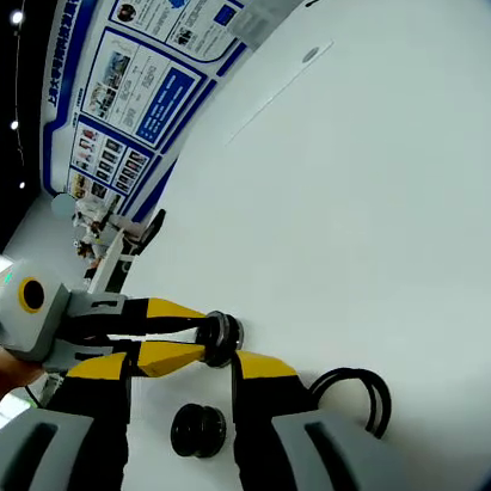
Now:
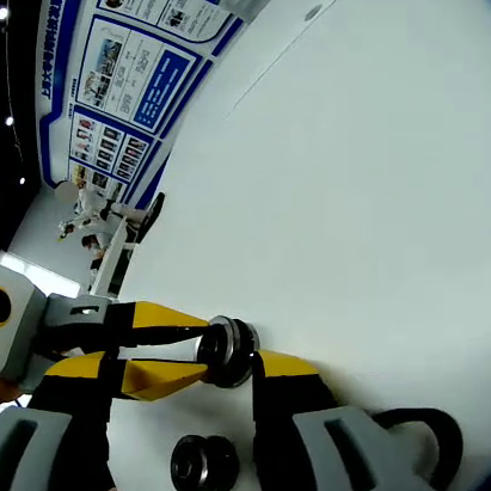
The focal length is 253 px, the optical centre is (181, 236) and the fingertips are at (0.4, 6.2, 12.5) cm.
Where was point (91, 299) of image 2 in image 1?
[107, 295]
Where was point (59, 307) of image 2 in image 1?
[80, 301]
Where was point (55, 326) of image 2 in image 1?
[77, 317]
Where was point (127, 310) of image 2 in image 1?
[141, 304]
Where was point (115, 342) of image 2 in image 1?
[131, 329]
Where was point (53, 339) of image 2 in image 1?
[74, 328]
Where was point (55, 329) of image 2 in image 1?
[77, 318]
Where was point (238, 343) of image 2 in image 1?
[227, 332]
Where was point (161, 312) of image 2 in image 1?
[169, 306]
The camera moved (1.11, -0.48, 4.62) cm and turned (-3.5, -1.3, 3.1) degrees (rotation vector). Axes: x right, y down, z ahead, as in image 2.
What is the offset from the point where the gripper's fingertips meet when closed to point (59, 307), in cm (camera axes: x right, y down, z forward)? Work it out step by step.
In image 1: (80, 301)
Lens distortion: too large to triangulate
Estimated depth ≈ 16.8 cm
Right of the camera ≈ -9.1 cm
Down from the camera ≈ 5.3 cm
From the fingertips = (right, down, depth) − fingertips = (-9.1, 5.3, 16.8) − (0.4, 6.2, 12.5) = (-9.5, -0.9, 4.3) cm
Between the fingers? no
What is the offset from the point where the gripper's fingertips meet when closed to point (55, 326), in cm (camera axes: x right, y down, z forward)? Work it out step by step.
In image 1: (77, 317)
Lens distortion: too large to triangulate
Estimated depth ≈ 15.2 cm
Right of the camera ≈ -8.7 cm
Down from the camera ≈ 6.3 cm
From the fingertips = (right, down, depth) − fingertips = (-8.7, 6.3, 15.2) − (0.4, 6.2, 12.5) = (-9.1, 0.1, 2.7) cm
Between the fingers? no
